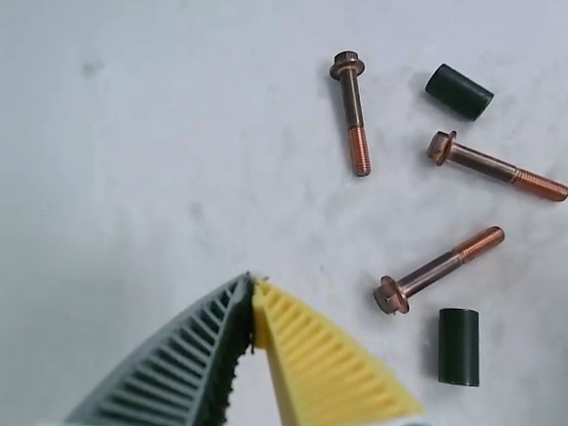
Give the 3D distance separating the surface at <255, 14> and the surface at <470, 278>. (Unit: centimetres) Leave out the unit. 19.2
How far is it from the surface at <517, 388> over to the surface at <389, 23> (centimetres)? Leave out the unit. 20.4
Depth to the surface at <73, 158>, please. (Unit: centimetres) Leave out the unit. 24.2
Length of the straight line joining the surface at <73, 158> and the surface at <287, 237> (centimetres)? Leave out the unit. 12.6
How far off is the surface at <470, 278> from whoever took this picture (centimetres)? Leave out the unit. 21.9
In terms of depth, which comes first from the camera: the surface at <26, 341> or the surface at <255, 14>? surface at <26, 341>
